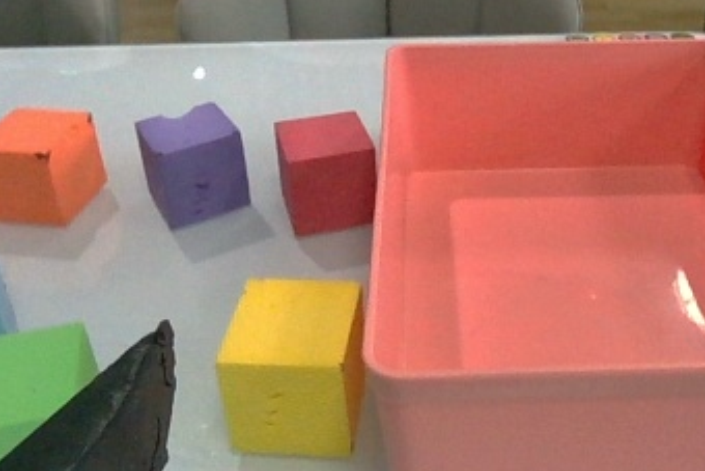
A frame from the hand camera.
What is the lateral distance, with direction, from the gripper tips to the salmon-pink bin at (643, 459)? Close to 9 centimetres right.
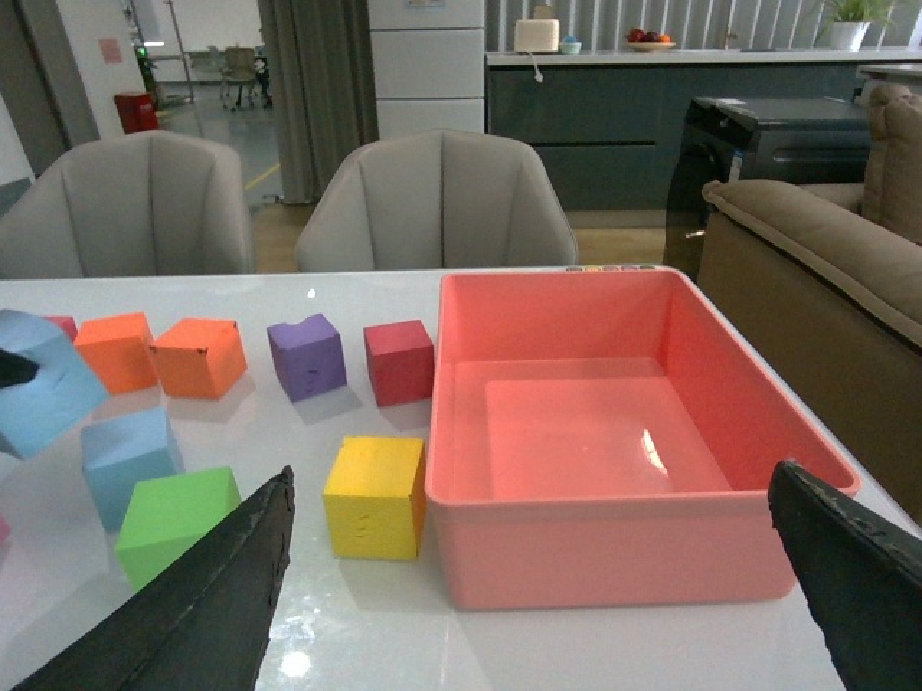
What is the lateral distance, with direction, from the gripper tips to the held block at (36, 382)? Close to 28 centimetres left.
